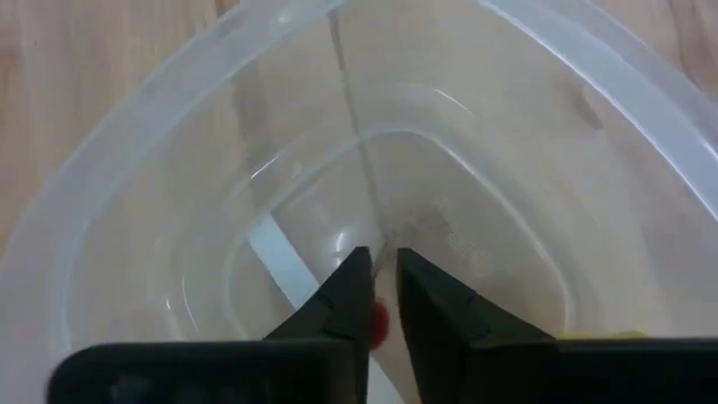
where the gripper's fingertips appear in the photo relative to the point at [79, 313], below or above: above
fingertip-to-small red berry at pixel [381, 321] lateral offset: 0.002 m to the left
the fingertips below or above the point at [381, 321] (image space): above
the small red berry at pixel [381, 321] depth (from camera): 0.130 m
